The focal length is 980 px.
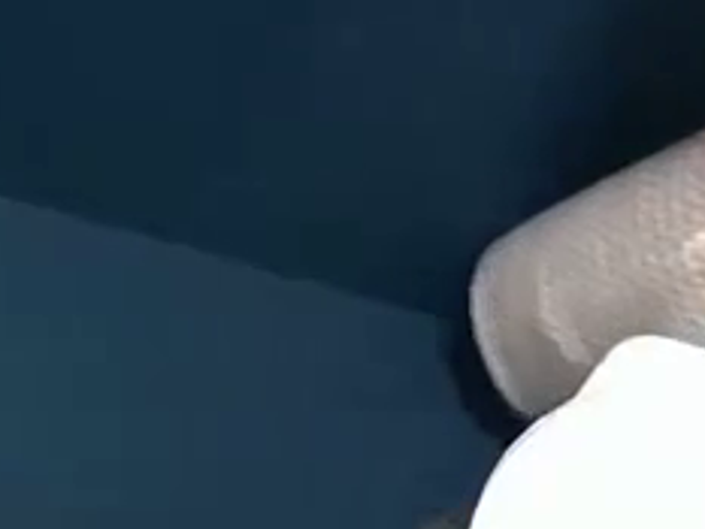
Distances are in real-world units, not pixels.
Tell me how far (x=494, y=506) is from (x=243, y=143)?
9.2cm

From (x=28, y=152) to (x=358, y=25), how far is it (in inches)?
2.06

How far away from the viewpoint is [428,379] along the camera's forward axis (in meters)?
0.18

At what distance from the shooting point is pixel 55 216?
0.16m

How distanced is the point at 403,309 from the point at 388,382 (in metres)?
0.03

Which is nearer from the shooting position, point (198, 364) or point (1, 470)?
point (1, 470)

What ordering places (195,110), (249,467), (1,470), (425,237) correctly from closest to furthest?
(1,470)
(249,467)
(195,110)
(425,237)

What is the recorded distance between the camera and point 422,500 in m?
0.16

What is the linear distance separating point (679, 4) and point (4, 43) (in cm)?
11.4

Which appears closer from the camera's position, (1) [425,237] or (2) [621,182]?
(2) [621,182]

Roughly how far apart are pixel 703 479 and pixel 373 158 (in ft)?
0.34

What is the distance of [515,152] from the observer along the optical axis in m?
0.19

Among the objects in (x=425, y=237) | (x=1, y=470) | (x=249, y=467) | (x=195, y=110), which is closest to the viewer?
(x=1, y=470)

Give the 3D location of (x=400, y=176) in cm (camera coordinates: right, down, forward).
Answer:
(1.0, -1.6, 18.3)

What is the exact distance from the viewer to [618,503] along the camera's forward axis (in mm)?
88

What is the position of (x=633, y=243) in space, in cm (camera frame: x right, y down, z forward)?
(4.3, -0.4, 14.6)

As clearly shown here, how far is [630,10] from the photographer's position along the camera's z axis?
0.18 meters

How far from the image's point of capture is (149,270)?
16.2 cm

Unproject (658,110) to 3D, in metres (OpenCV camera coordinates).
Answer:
(0.062, -0.032, 0.197)

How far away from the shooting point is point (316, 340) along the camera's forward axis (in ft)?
0.57

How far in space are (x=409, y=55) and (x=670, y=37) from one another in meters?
0.06

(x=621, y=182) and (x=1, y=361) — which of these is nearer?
(x=1, y=361)

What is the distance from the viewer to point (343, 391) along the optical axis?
0.17 m
